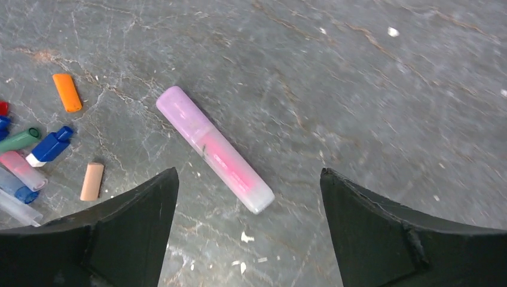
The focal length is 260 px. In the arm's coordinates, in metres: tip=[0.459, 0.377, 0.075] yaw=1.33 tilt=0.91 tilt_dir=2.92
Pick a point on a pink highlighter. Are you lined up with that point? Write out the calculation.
Pink highlighter: pixel (176, 107)
Spot straight below the gripper: (252, 167)
Error right in the image ≈ -0.057 m
Error up in the image ≈ 0.046 m
Image right, in the arm's axes = (cos(yaw), sin(yaw)) = (cos(1.33), sin(1.33)) = (0.238, 0.971)
Image up, in the arm's axes = (-sin(yaw), cos(yaw)) = (-0.971, 0.238)
Move = error right · image right + error up · image up = -0.057 · (0.238, 0.971) + 0.046 · (-0.971, 0.238) = (-0.058, -0.044) m
Target = tip + move = (0.459, 0.377) + (-0.058, -0.044) = (0.401, 0.333) m
Distance to move = √((-0.058)² + (-0.044)²) = 0.073 m
Lined up (within 0.02 m)? 0.073 ≥ 0.02, so no
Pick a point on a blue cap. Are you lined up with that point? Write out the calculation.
Blue cap: pixel (55, 143)
Spot straight below the gripper: (252, 167)
Error right in the image ≈ -0.161 m
Error up in the image ≈ 0.019 m
Image right, in the arm's axes = (cos(yaw), sin(yaw)) = (cos(1.33), sin(1.33)) = (0.238, 0.971)
Image up, in the arm's axes = (-sin(yaw), cos(yaw)) = (-0.971, 0.238)
Move = error right · image right + error up · image up = -0.161 · (0.238, 0.971) + 0.019 · (-0.971, 0.238) = (-0.057, -0.152) m
Target = tip + move = (0.459, 0.377) + (-0.057, -0.152) = (0.402, 0.225) m
Distance to move = √((-0.057)² + (-0.152)²) = 0.162 m
Lined up (within 0.02 m)? 0.162 ≥ 0.02, so no
